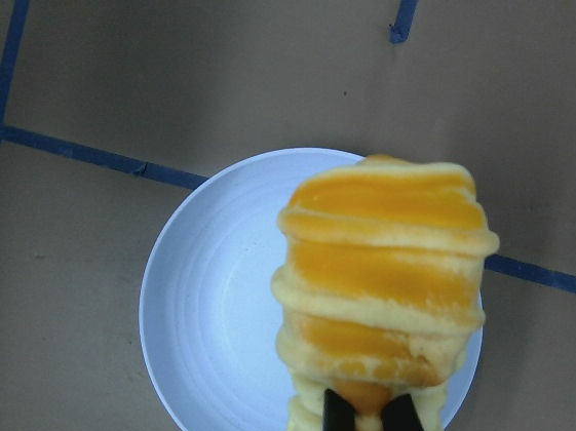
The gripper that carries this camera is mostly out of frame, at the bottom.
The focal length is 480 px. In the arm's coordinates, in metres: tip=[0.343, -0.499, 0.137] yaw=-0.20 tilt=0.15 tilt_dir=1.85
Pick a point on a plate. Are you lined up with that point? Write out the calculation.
Plate: at (210, 315)
Where the gripper would land: (365, 418)
Gap right in the picture ≈ -0.098 m
Gap up in the picture ≈ 0.020 m
Picture right, in the arm's axes = (cos(yaw), sin(yaw)) = (cos(-0.20), sin(-0.20)) = (0.980, -0.199)
Picture up, in the arm's axes = (-sin(yaw), cos(yaw)) = (0.199, 0.980)
Move = gap right × picture right + gap up × picture up = -0.098 × (0.980, -0.199) + 0.020 × (0.199, 0.980) = (-0.092, 0.039) m
Goal = tip + move = (0.343, -0.499) + (-0.092, 0.039) = (0.251, -0.460) m
Length of the move = √((-0.092)² + 0.039²) = 0.100 m
Lined up (within 0.02 m)? 0.100 ≥ 0.02, so no
